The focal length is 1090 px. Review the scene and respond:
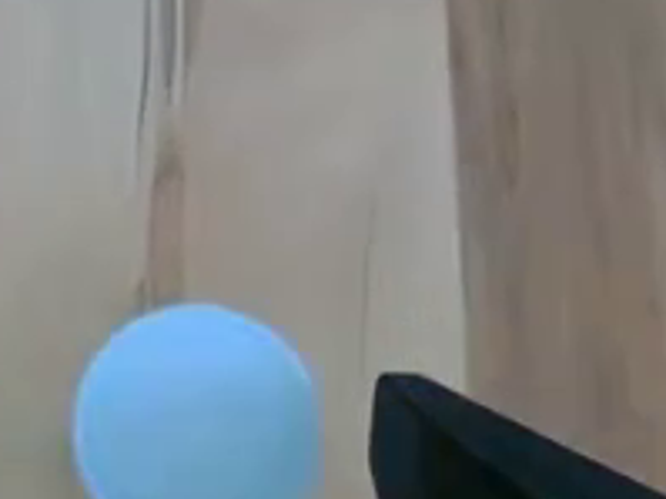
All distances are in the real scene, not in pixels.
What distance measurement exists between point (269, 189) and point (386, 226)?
20 millimetres

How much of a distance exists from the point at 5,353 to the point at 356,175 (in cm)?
6.5

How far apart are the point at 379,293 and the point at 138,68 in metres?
0.055

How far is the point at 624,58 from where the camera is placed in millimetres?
191

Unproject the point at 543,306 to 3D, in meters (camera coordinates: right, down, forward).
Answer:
(0.031, 0.009, 0.182)

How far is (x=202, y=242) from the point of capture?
0.590ft

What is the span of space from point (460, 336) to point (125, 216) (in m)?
0.057

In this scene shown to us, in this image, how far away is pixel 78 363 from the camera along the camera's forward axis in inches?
6.85

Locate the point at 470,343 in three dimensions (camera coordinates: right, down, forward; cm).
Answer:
(2.0, 1.5, 18.0)

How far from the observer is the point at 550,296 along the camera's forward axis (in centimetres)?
18.3

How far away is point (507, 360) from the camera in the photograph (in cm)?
18.0

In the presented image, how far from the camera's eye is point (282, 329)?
17.8 cm

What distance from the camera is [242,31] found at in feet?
0.616

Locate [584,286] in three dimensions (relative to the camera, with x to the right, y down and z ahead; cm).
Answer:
(3.7, 0.6, 18.3)

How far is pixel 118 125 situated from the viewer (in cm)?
18.3

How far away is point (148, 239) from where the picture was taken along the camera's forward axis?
0.588ft
